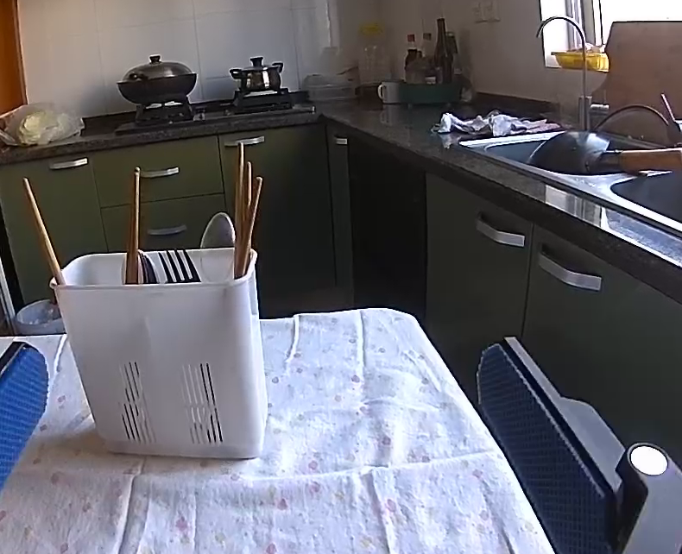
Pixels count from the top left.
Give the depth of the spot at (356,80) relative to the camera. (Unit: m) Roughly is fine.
Approximately 2.38 m
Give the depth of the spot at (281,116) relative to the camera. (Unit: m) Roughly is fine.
Approximately 1.87 m
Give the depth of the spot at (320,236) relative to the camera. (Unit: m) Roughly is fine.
Approximately 2.10 m
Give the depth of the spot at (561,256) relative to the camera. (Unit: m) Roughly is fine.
Approximately 0.69 m
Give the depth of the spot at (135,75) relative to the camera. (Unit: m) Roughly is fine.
Approximately 1.83 m
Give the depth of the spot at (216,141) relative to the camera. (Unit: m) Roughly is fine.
Approximately 1.84 m
